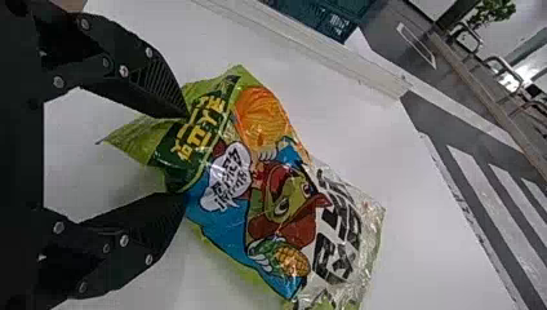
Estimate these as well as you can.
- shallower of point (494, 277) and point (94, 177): Point (94, 177).
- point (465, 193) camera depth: 2.5 m.
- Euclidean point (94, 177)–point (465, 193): 3.0 m.
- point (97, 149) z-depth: 0.2 m.
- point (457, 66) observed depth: 6.6 m.
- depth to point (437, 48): 7.0 m.
